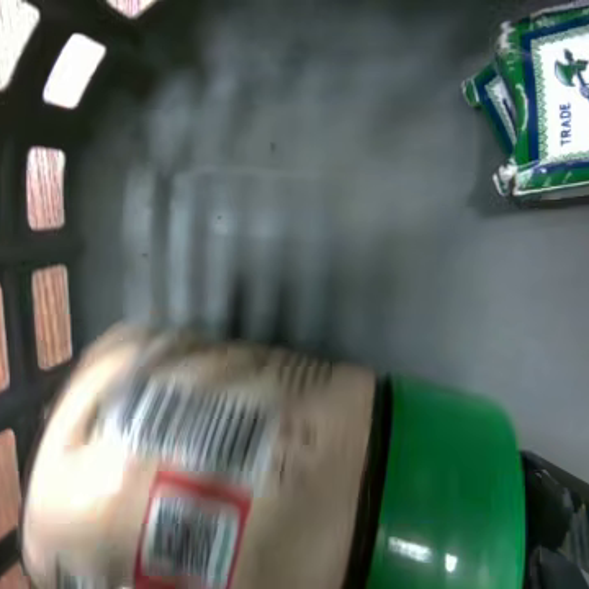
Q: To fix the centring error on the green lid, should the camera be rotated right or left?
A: right
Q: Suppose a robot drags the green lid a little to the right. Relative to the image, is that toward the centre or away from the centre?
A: away from the centre
